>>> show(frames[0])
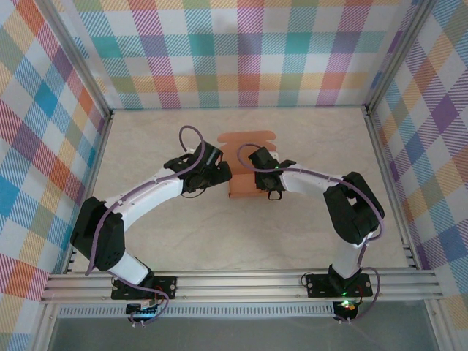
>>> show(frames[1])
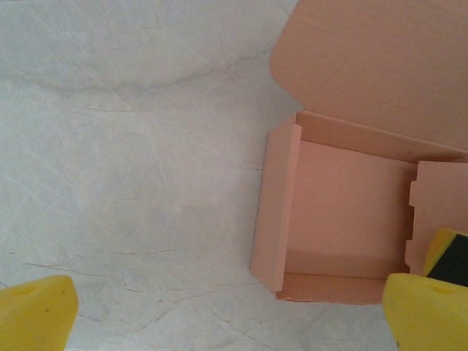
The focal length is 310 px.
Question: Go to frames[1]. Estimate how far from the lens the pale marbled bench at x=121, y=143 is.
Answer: Roughly 19.2 centimeters.

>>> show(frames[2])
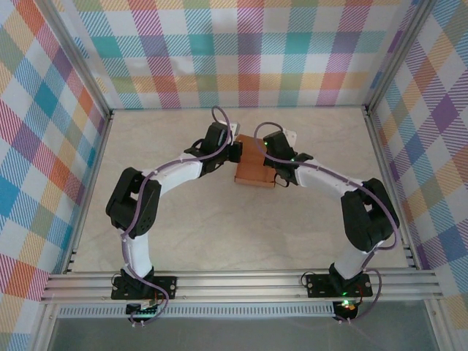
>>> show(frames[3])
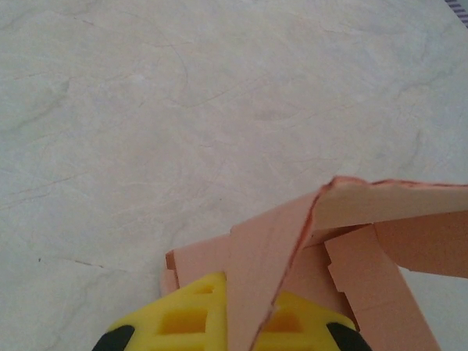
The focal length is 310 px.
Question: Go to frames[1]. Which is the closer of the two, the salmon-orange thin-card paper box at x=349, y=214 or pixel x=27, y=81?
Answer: Looks like pixel x=27, y=81.

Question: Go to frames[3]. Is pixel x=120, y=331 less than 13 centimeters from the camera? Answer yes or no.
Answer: Yes.

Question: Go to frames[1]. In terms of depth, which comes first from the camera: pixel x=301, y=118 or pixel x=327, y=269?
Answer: That would be pixel x=301, y=118.

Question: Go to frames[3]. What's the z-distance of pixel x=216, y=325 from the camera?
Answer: It's roughly 6.2 centimeters from the lens.

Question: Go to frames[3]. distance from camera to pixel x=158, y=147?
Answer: Its depth is about 23.6 centimeters.

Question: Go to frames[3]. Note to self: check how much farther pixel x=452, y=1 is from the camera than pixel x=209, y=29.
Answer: 22.5 centimeters.

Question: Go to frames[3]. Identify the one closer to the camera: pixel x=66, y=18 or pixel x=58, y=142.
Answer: Pixel x=58, y=142, it seems.

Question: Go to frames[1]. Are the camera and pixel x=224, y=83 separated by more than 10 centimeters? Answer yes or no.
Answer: Yes.

